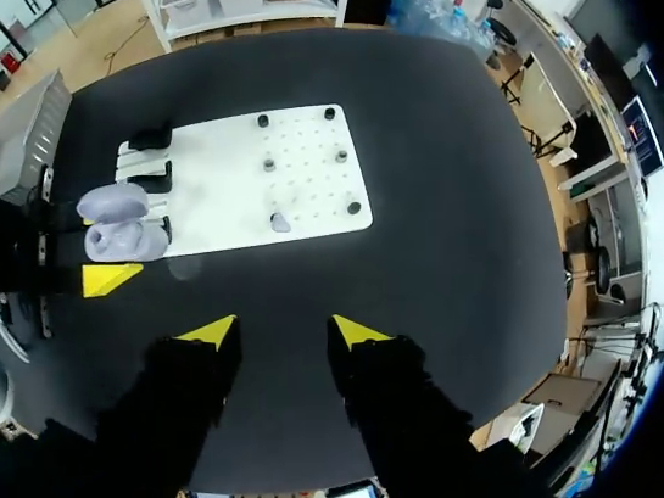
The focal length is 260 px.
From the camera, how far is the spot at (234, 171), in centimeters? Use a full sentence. The distance from the camera to the spot at (234, 171) is 25 cm.
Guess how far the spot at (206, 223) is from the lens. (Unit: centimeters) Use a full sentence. From the viewpoint of this photo, the spot at (206, 223) is 24 cm away.
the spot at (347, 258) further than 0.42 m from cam no
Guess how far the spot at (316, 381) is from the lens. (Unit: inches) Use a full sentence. The range from the camera to the spot at (316, 381) is 10 in.
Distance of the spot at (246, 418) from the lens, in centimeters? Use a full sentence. The spot at (246, 418) appears at a camera distance of 22 cm.
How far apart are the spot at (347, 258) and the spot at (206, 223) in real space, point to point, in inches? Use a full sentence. Going straight from the spot at (347, 258) to the spot at (206, 223) covers 6 in.
